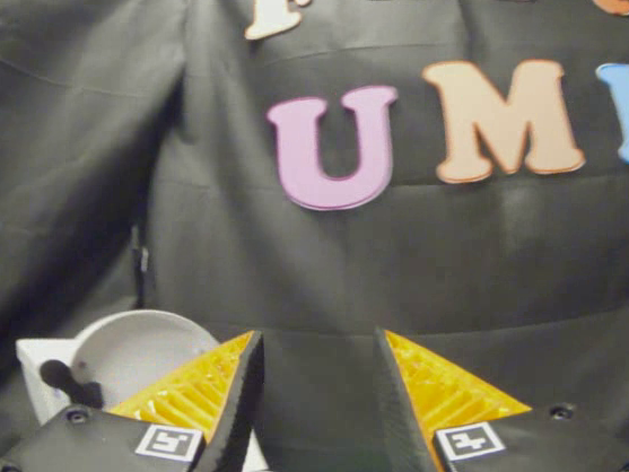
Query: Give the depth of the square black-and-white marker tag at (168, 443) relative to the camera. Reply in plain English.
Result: The square black-and-white marker tag at (168, 443) sits about 66 mm away.
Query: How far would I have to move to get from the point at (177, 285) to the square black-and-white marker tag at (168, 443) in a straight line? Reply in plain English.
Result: Somewhere around 811 mm.
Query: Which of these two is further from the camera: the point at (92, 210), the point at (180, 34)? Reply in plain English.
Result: Probably the point at (180, 34).
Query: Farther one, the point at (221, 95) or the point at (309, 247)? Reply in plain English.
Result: The point at (221, 95) is deeper.
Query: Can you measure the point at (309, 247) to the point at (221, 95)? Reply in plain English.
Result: Straight line: 516 mm.
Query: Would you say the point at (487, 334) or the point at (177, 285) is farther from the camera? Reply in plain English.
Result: My answer is the point at (177, 285).
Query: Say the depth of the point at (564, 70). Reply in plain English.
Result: Estimated at 626 mm.
